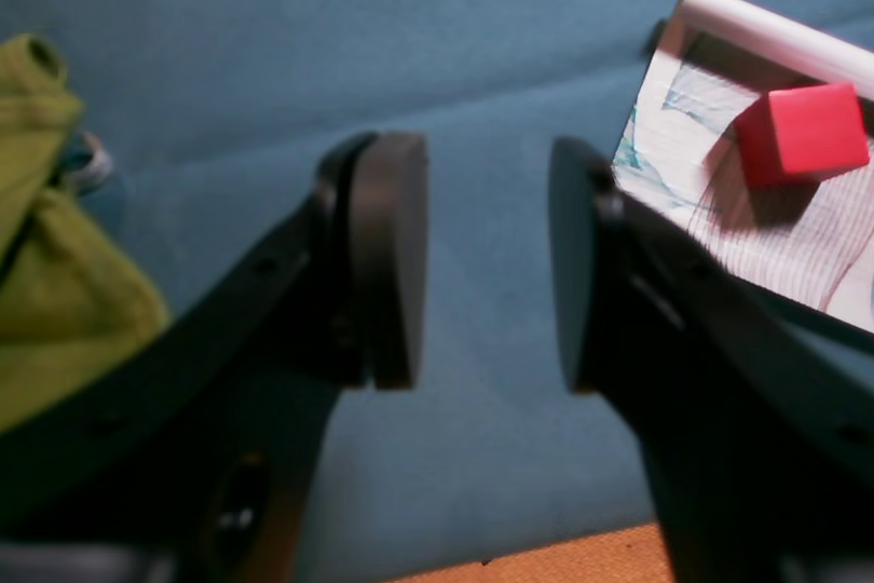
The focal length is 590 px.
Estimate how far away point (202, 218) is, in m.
0.228
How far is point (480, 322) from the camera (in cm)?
22.2
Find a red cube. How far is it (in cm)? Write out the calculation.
Pixel: (800, 130)
Edges: (794, 89), (808, 182)
Size in pixels = sqrt((808 - 794)^2 + (182 - 89)^2) = 94 px
True size ≈ 3.3 cm
Distance = focal length * true size / size in pixels = 590 * 3.3 / 94 = 20.7 cm
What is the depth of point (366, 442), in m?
0.214
